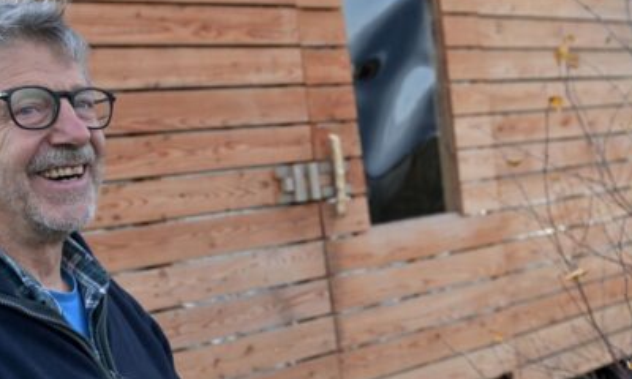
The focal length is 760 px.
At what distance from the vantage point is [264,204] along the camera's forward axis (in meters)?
3.55

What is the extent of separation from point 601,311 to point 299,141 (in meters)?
2.64

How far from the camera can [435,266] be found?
418cm

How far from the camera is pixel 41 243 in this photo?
1611 mm

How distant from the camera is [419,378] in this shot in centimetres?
407

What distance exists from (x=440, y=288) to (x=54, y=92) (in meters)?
2.97

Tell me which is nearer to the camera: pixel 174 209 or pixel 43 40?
pixel 43 40

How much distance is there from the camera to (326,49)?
3.83 metres

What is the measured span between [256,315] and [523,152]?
2.09 metres

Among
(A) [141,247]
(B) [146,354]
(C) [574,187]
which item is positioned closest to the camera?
(B) [146,354]

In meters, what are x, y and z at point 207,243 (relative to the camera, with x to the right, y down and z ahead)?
(-0.48, 0.24, 3.37)

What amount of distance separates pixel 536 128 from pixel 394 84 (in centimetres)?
112

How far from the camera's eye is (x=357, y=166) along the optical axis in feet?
12.8

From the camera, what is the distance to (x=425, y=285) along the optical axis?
13.6ft

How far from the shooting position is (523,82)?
4767mm

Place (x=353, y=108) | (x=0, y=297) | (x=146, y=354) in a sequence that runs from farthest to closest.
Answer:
(x=353, y=108), (x=146, y=354), (x=0, y=297)

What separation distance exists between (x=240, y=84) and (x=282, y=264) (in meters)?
0.87

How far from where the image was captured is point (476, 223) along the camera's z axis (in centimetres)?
438

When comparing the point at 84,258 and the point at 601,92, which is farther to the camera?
the point at 601,92

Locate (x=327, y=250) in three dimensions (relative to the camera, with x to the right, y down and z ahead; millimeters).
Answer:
(58, 302, 3763)

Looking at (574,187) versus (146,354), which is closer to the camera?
(146,354)

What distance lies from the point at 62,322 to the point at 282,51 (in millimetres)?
2396

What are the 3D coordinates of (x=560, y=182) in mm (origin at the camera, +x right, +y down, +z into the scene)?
(1549, -45, 4882)
